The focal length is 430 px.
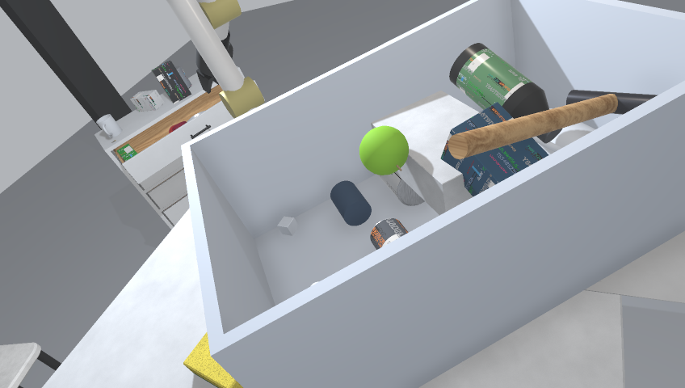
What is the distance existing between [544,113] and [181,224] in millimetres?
724

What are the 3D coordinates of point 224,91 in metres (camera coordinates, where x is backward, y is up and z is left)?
(-0.866, 0.205, 0.236)

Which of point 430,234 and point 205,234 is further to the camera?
point 205,234

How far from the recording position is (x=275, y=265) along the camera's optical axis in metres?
0.72

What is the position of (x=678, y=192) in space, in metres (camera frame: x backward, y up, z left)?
(-0.479, 0.001, -0.374)

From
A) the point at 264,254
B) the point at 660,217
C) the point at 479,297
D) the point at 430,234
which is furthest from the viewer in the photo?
the point at 264,254

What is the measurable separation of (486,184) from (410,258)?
0.558 feet

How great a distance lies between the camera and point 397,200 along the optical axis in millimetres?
737

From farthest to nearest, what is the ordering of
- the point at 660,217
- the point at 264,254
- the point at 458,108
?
the point at 264,254 → the point at 458,108 → the point at 660,217

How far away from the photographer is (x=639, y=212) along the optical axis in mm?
471

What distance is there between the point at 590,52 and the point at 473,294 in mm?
417

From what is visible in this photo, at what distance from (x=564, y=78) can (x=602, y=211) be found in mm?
334

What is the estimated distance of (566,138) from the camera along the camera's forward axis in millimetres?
602

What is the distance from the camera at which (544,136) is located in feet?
1.72

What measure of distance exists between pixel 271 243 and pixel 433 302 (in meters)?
0.40

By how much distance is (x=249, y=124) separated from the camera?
2.196 feet

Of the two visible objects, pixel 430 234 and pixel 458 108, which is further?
pixel 458 108

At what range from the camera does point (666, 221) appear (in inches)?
19.83

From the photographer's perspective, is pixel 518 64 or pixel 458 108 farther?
pixel 518 64

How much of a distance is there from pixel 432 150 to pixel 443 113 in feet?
0.30

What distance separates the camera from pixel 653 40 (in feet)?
1.70

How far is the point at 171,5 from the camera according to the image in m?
0.80

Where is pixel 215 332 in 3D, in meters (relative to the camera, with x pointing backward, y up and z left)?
(-0.366, -0.117, 0.108)
